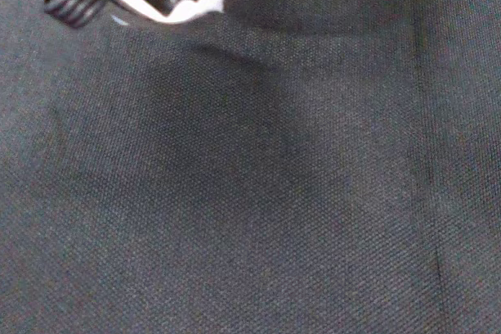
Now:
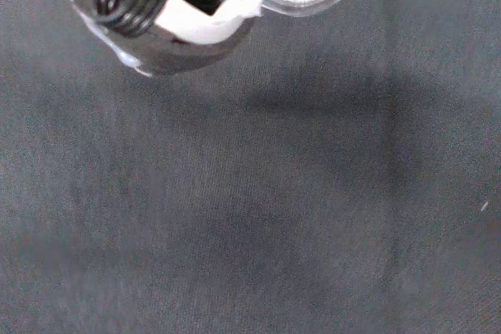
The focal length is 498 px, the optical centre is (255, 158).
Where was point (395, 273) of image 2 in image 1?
[425, 199]
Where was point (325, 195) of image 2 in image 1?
[343, 115]
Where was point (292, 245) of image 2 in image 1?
[308, 171]
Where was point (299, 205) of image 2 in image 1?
[313, 126]
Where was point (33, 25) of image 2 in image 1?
out of view
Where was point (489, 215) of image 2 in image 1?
out of view
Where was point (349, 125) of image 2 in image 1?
[367, 39]
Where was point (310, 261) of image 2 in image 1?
[328, 187]
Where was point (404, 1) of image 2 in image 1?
out of view
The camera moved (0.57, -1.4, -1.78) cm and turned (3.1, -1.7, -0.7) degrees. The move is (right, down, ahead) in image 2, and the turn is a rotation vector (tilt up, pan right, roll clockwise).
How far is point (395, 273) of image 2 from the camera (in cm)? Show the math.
In image 1: (425, 199)
Lens distortion: small
Without the rotation = (425, 199) rotated by (-3.1, 1.7, 0.7) degrees = (442, 229)
Shift in x = 442 - 395 = 47 px
Pixels from centre = 442 - 255 = 187 px
Depth = (focal length * move right - pixels from centre * move ahead) / shift = (498 * 0.57 - 187 * (-1.78)) / 47 = (283.86 - (-332.86)) / 47 = 616.72 / 47 = 13.1 cm
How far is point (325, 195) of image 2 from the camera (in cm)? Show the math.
In image 1: (343, 115)
Lens distortion: small
Without the rotation = (343, 115) rotated by (-3.1, 1.7, 0.7) degrees = (358, 143)
Shift in y = 143 - 195 = -52 px
Pixels from centre = 143 - 158 = -15 px
Depth = (focal length * move down - pixels from centre * move ahead) / shift = (498 * (-1.4) - (-15) * (-1.78)) / (-52) = (-697.2 - 26.7) / (-52) = -723.9 / (-52) = 13.9 cm
